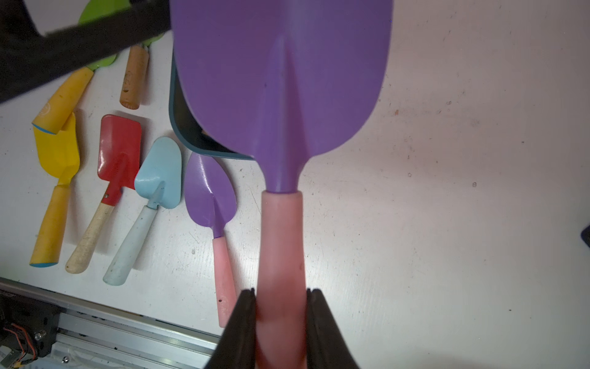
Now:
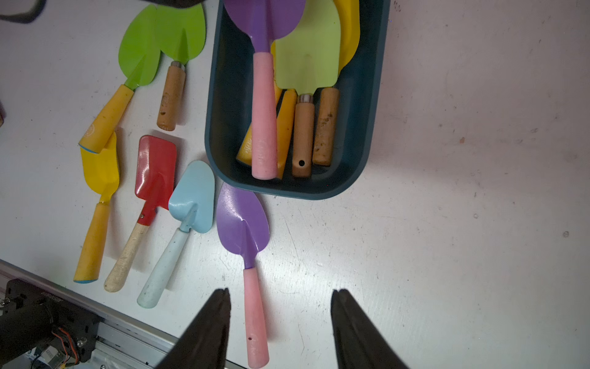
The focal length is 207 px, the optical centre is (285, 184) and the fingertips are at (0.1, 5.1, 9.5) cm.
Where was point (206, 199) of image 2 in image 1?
[173, 176]
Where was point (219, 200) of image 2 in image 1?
[187, 175]
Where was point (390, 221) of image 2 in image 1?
[343, 184]
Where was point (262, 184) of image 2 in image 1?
[229, 152]
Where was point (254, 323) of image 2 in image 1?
[224, 286]
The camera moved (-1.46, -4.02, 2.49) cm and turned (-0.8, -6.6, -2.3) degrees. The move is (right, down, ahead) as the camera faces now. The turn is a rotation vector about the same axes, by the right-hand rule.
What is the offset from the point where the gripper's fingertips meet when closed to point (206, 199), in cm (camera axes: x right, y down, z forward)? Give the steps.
In image 1: (173, 176)
Lens distortion: small
Corrected for the turn = (173, 176) rotated by (0.8, 6.6, 2.3) degrees = (202, 170)
Shift in y = 170 - 199 = -29 px
Pixels from centre = 170 - 184 = -14 px
Depth = (focal length * move down - pixels from centre * move ahead) / shift = (207 * (-4.02) - (-14) * 2.49) / (-29) = (-832.14 - (-34.86)) / (-29) = -797.28 / (-29) = 27.5 cm
Right of the camera = (x - centre x) * depth / focal length = (206 - 285) * 27.5 / 207 = -10.5 cm
Down from the camera = (y - centre y) * depth / focal length = (199 - 184) * 27.5 / 207 = 2.0 cm
Offset = (right, down, depth) - fingertips = (-10.5, 2.0, 27.5) - (0.1, 5.1, 9.5) = (-10.6, -3.1, 18.0) cm
Between the fingers? no
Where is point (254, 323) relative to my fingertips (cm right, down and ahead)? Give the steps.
In image 1: (224, 286)
Lens distortion: small
Corrected for the turn = (224, 286) rotated by (0.8, 6.6, 2.3) degrees = (246, 278)
Shift in y = 278 - 323 = -45 px
Pixels from centre = 278 - 184 = 94 px
Depth = (focal length * move down - pixels from centre * move ahead) / shift = (207 * (-4.02) - 94 * 2.49) / (-45) = (-832.14 - 234.06) / (-45) = -1066.2 / (-45) = 23.7 cm
Right of the camera ~ -3.5 cm
Down from the camera ~ 14.8 cm
Offset = (right, down, depth) - fingertips = (-3.5, 14.8, 23.7) - (0.1, 5.1, 9.5) = (-3.6, 9.7, 14.2) cm
Between the fingers? no
